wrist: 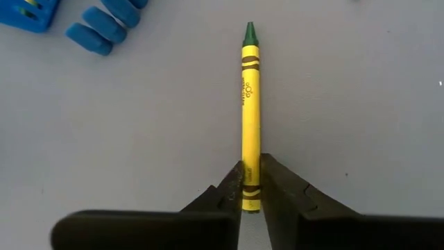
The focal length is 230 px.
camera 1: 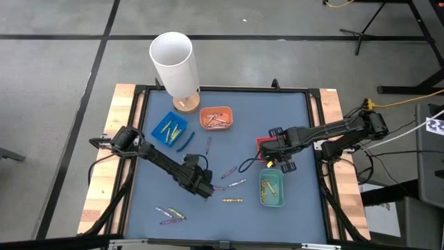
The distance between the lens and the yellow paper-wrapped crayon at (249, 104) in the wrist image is 10.8 cm.
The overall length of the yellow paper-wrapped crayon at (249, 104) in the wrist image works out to 9.3 cm.
